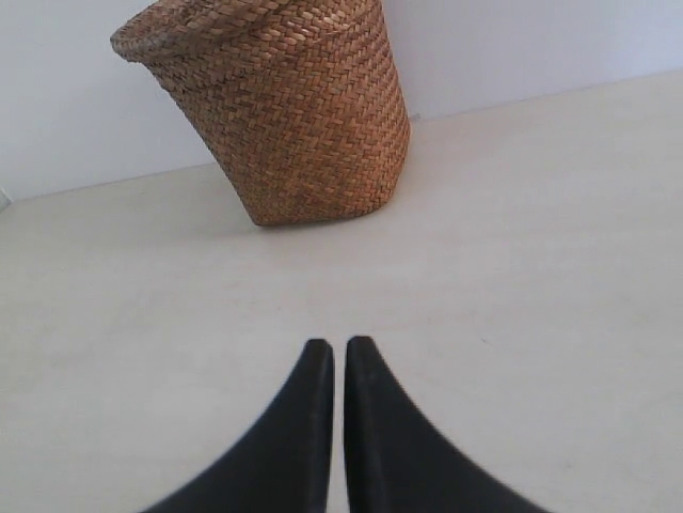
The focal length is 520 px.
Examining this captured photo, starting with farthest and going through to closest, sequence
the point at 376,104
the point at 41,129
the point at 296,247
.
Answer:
the point at 41,129, the point at 296,247, the point at 376,104

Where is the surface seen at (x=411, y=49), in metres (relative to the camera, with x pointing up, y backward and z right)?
(0.212, -0.607, 0.082)

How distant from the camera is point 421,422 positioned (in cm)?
8.2

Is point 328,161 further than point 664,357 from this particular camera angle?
Yes

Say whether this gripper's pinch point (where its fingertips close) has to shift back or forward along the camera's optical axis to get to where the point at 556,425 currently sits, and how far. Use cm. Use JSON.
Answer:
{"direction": "forward", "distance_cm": 17.2}

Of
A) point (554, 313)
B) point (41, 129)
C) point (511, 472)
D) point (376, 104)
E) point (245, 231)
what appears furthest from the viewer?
point (41, 129)

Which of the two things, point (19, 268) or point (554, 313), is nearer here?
point (554, 313)

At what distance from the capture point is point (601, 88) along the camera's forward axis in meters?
0.575

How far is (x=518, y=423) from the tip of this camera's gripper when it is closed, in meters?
0.221

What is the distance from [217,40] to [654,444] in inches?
14.89

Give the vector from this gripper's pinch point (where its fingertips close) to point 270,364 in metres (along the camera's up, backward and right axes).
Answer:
(-0.070, -0.292, -0.054)

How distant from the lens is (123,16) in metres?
0.694

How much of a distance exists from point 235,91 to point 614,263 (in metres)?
0.320

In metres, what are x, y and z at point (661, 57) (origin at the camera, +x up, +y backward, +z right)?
(0.182, -0.543, 0.329)

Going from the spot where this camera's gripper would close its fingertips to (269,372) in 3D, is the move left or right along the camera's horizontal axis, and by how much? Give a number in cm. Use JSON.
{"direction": "left", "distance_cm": 5.4}

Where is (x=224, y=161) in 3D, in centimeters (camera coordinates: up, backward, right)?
(7.2, -52.3, -11.5)

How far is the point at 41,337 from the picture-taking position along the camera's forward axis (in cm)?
58.1

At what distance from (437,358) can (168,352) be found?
250mm

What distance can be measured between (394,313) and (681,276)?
19.3 centimetres

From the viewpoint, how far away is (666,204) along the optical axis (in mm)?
399

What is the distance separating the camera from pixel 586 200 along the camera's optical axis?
43.6 cm

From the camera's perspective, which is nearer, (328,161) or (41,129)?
(328,161)

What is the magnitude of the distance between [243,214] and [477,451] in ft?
1.392

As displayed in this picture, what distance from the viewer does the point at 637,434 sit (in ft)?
0.894

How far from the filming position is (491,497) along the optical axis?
6.2 cm

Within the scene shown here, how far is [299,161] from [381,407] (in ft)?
1.365

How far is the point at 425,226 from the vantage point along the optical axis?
488 mm
